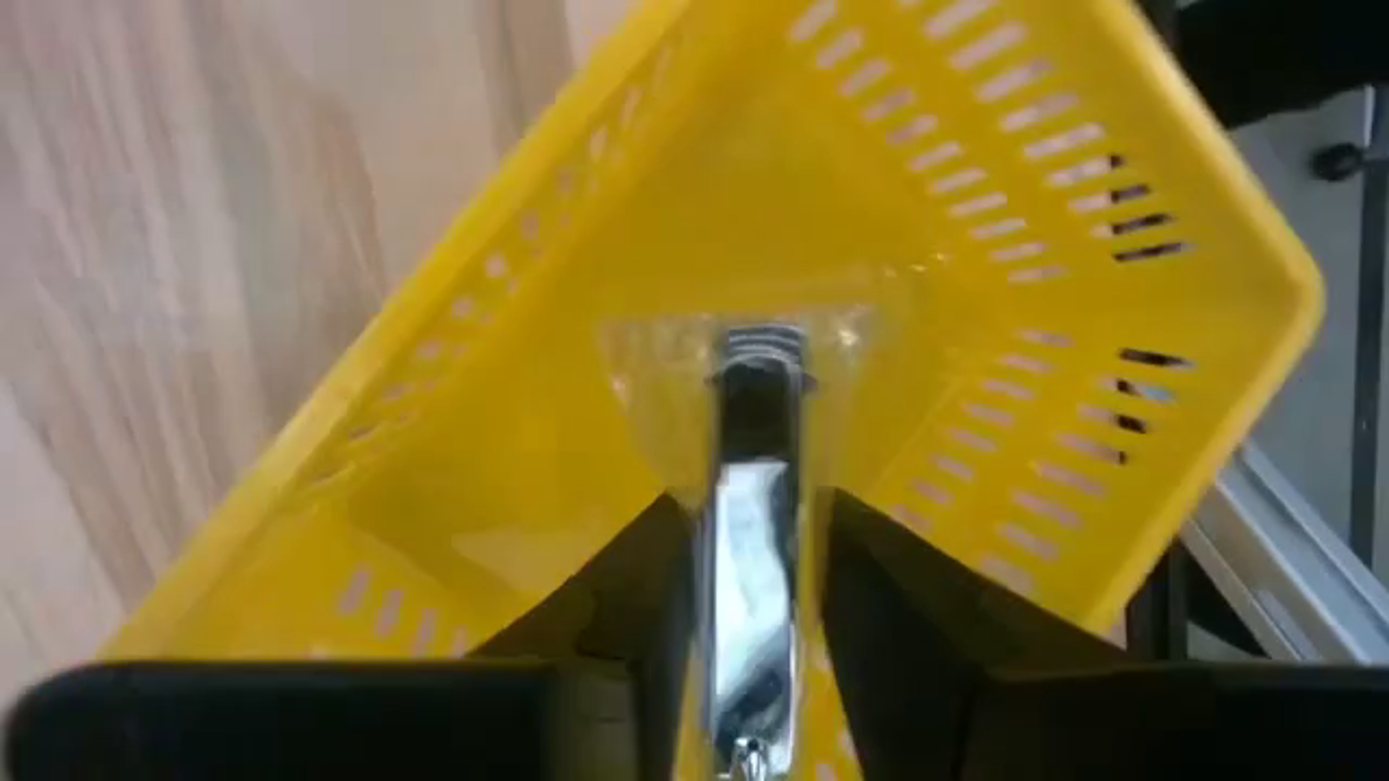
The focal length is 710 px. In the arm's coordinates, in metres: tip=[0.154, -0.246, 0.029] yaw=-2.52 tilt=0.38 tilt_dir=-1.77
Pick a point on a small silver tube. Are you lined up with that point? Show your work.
Small silver tube: at (754, 489)
Where the gripper would land: (697, 475)
Offset right in the image ~ -0.008 m, after correcting for the viewing angle (in raw pixels, the point is right of the landing spot)
Offset up in the image ~ 0.009 m
Image right, in the arm's axes = (cos(yaw), sin(yaw)) = (cos(-2.52), sin(-2.52)) = (-0.813, -0.582)
Image up, in the arm's axes = (-sin(yaw), cos(yaw)) = (0.582, -0.813)
Move = offset right * image right + offset up * image up = -0.008 * (-0.813, -0.582) + 0.009 * (0.582, -0.813) = (0.012, -0.003) m
Goal = tip + move = (0.154, -0.246) + (0.012, -0.003) = (0.166, -0.249) m
Length of the move = sqrt(0.012**2 + (-0.003)**2) = 0.012 m
Lined up (within 0.02 m)? 0.012 < 0.02, so yes
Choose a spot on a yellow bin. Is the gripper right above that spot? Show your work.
Yellow bin: at (1021, 285)
Where the gripper would land: (697, 475)
Offset right in the image ~ 0.068 m
Offset up in the image ~ 0.039 m
Image right, in the arm's axes = (cos(yaw), sin(yaw)) = (cos(-2.52), sin(-2.52)) = (-0.813, -0.582)
Image up, in the arm's axes = (-sin(yaw), cos(yaw)) = (0.582, -0.813)
Move = offset right * image right + offset up * image up = 0.068 * (-0.813, -0.582) + 0.039 * (0.582, -0.813) = (-0.033, -0.071) m
Goal = tip + move = (0.154, -0.246) + (-0.033, -0.071) = (0.121, -0.317) m
Length of the move = sqrt((-0.033)**2 + (-0.071)**2) = 0.078 m
Lined up (within 0.02 m)? 0.078 >= 0.02, so no
